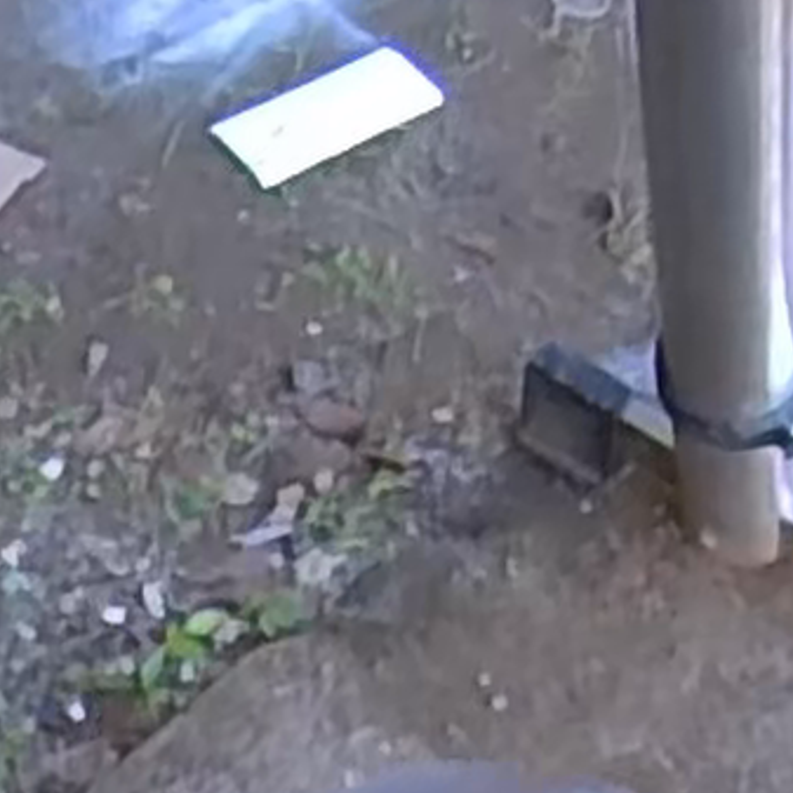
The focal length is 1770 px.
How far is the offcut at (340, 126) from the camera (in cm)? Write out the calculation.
Opposite edges: (237, 159), (422, 70)
True size ≈ 15.3 cm
Apparent size = √((422 - 237)² + (159 - 70)²) = 205 px
Depth = focal length · true size / apparent size = 1770 · 15.3 / 205 = 132.1 cm
